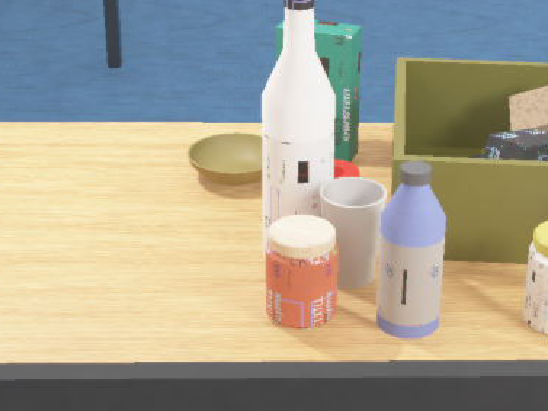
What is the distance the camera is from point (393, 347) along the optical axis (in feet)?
4.081

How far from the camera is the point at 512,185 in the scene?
1343mm

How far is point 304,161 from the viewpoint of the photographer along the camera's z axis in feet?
4.323

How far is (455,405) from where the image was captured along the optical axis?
89.7 centimetres

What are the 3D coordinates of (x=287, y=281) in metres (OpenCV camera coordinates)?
(0.013, 0.073, 1.245)

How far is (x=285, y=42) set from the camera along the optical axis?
128.9 cm

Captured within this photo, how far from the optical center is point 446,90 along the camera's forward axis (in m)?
1.609

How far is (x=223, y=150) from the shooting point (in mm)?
1609

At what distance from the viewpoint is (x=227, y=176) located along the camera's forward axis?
151.7cm

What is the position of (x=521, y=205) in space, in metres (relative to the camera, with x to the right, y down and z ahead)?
(0.263, 0.000, 1.353)

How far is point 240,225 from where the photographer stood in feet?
4.803
